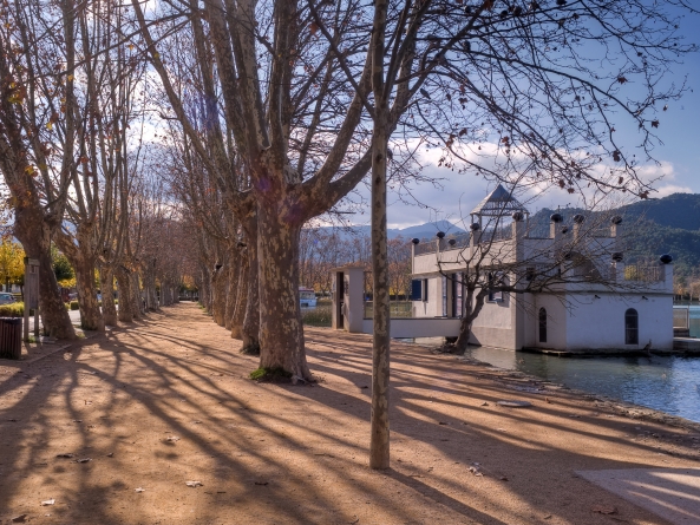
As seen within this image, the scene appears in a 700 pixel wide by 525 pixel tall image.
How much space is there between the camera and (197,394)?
982 cm

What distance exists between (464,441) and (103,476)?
12.9 feet

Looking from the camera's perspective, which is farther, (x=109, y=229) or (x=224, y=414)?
(x=109, y=229)

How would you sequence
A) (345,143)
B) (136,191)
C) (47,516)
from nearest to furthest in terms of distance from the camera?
(47,516)
(345,143)
(136,191)

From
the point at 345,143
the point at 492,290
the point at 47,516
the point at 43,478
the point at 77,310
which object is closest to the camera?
the point at 47,516

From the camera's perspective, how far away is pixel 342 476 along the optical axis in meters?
5.60

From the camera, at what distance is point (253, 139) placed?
10342 mm

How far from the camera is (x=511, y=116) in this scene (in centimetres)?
789

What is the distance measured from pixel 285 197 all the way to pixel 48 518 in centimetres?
648

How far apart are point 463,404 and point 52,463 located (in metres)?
6.41

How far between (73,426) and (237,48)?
596 centimetres

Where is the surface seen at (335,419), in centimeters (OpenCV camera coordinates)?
(-18, 199, 837)

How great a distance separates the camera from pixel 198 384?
10891 millimetres

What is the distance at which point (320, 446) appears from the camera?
6756mm

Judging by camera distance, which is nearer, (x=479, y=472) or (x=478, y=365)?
(x=479, y=472)

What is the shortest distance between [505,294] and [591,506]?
3034 cm

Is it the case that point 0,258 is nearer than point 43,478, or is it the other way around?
point 43,478

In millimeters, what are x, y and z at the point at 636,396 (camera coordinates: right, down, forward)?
(8024, 3764, 18520)

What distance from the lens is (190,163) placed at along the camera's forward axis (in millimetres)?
23667

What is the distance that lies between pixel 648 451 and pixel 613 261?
2285cm

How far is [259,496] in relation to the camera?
16.4 ft

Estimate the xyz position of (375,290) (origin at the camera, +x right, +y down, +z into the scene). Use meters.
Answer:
(0.22, 0.24, 5.54)

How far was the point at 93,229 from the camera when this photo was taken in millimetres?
23521
